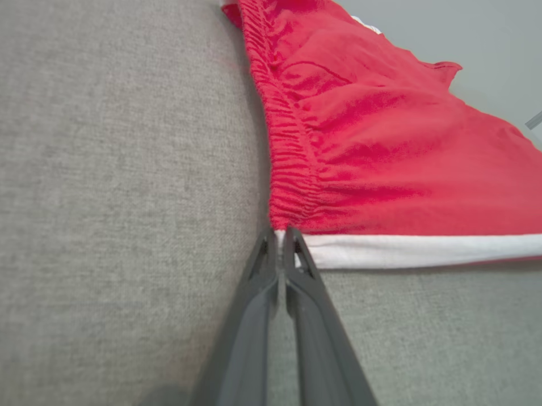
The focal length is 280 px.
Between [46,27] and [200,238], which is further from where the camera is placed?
[46,27]

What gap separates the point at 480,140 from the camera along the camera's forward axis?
20.5 cm

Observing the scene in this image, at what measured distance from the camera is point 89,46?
0.123 meters

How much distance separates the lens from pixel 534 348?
0.142m

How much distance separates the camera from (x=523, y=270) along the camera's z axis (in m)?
0.170

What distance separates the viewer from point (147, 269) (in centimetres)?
8.7

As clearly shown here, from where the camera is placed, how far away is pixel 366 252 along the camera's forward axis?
117 millimetres

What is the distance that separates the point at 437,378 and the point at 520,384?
2.33 inches

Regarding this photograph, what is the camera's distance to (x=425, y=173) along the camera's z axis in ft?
0.511

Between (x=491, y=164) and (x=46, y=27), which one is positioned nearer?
(x=46, y=27)

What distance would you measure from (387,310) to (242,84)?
5.08 inches

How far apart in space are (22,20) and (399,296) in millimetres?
201

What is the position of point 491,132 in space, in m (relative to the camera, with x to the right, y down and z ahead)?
(0.183, -0.059, 0.220)

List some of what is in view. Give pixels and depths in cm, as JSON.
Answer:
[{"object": "garment", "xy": [406, 147], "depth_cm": 15.6}]

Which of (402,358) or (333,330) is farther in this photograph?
(402,358)

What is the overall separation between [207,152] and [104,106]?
0.138 feet

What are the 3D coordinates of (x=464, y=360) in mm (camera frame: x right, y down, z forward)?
(85, 70, 118)

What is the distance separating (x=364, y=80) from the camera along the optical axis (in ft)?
0.563
